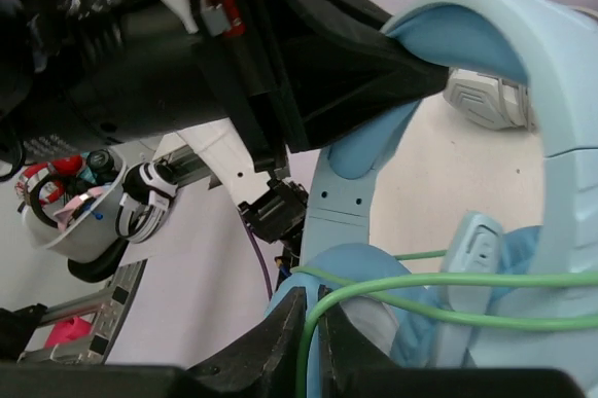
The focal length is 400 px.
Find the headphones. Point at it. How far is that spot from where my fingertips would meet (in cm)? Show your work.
Where the fingertips would meet: at (312, 294), depth: about 14.9 cm
Headphones: at (149, 187), depth: about 91.8 cm
Forward = object depth - fingertip depth = 91.8 - 14.9 = 76.9 cm
Right of the fingertips: about -40.6 cm
Down from the fingertips: about -15.9 cm
Total distance = sqrt(forward^2 + right^2 + down^2) = sqrt(76.9^2 + (-40.6)^2 + (-15.9)^2) = 88.4 cm
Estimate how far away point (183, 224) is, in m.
0.887
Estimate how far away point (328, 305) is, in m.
0.117
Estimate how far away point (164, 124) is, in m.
0.172
